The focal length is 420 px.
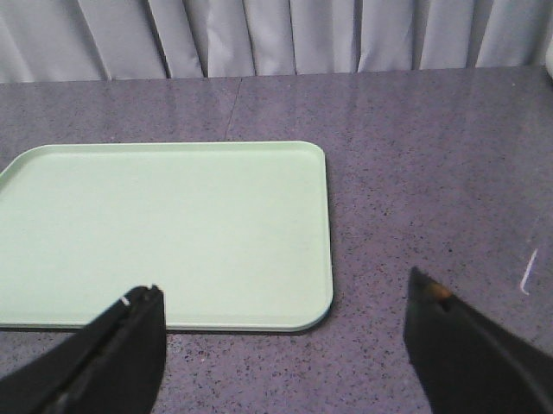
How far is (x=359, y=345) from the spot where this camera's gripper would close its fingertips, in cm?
22.3

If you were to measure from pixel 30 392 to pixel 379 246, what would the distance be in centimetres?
35.5

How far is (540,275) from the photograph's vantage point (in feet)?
1.18

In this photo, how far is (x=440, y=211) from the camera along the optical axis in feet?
1.40

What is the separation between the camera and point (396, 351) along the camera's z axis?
311mm

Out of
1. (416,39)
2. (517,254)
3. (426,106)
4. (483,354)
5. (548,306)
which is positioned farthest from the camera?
(416,39)

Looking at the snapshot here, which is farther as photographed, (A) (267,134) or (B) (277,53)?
(B) (277,53)

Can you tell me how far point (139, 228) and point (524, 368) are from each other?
1.294ft

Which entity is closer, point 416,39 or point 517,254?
point 517,254

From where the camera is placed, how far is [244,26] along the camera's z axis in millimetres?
695

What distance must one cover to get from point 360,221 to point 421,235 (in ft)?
0.19

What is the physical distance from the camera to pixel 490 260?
0.37 m

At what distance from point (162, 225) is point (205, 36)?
0.41m

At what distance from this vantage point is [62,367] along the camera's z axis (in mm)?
75

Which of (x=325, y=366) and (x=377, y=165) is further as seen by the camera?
(x=377, y=165)

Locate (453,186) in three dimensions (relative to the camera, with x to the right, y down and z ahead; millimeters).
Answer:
(192, -11, 458)

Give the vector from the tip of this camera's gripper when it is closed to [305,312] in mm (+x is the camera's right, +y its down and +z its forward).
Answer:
(22, 60, 221)

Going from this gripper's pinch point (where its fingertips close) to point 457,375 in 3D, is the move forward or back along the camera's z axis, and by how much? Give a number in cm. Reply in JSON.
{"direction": "back", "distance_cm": 3.0}

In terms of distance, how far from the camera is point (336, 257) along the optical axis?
38.6cm

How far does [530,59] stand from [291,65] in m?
0.38

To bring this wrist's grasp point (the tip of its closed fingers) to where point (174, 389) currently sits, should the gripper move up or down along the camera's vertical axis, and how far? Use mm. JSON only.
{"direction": "down", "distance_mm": 102}

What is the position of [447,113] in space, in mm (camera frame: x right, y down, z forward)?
(237, -114, 585)

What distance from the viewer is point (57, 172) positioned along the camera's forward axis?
0.51 metres

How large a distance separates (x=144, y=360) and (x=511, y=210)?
1.369 feet

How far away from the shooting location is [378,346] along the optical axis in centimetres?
31.5

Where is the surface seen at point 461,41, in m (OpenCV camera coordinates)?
(0.295, -0.244, 0.673)

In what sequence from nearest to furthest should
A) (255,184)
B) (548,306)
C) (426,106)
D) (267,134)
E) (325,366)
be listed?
(325,366), (548,306), (255,184), (267,134), (426,106)
